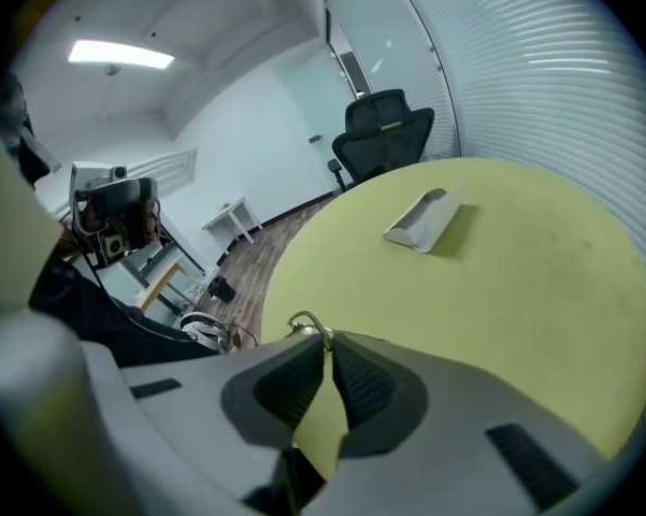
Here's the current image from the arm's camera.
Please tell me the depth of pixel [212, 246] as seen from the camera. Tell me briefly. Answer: I'd say 2.78 metres.
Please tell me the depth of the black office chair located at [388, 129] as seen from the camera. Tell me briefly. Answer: I'd say 0.54 metres.
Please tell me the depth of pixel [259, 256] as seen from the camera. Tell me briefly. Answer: I'd say 2.31 metres.
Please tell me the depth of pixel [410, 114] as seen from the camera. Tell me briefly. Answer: I'd say 0.50 metres.
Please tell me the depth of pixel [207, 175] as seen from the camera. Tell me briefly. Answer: I'd say 2.47 metres.
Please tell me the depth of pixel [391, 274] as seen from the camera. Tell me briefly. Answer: I'd say 0.23 metres.
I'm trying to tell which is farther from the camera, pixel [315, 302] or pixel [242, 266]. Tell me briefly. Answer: It's pixel [242, 266].
